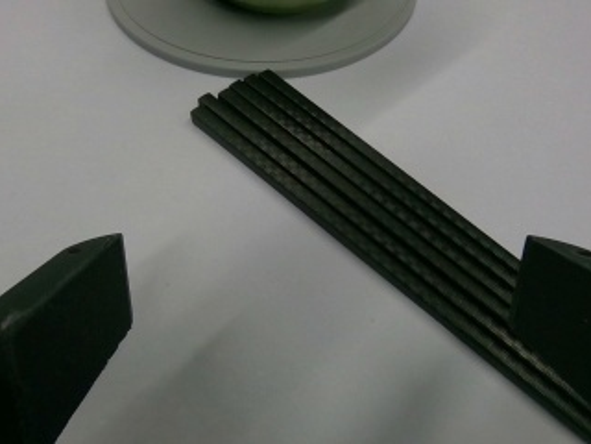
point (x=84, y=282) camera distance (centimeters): 6.9
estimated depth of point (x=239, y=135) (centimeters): 14.9
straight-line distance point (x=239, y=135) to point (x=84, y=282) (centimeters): 9.3
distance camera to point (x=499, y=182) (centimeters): 14.9
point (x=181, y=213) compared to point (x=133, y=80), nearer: point (x=181, y=213)
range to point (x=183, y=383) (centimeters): 11.0
